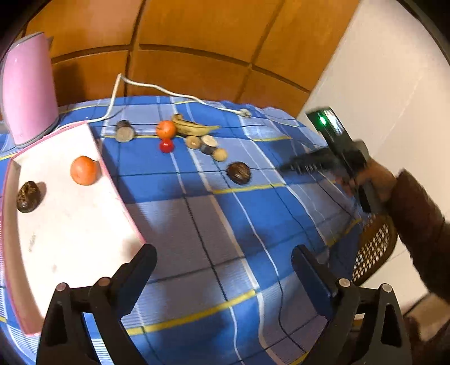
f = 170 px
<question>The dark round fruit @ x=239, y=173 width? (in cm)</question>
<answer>About 4.5 centimetres</answer>
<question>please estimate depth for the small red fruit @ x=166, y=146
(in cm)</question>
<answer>About 28.0 centimetres</answer>
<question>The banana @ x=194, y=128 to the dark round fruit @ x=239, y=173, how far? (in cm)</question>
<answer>About 12.2 centimetres</answer>
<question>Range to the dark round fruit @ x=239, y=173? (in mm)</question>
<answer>About 290 millimetres</answer>
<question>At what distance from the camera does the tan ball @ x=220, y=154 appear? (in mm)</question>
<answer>About 315 millimetres</answer>
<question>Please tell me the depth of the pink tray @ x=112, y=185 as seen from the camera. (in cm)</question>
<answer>About 17.5 centimetres</answer>
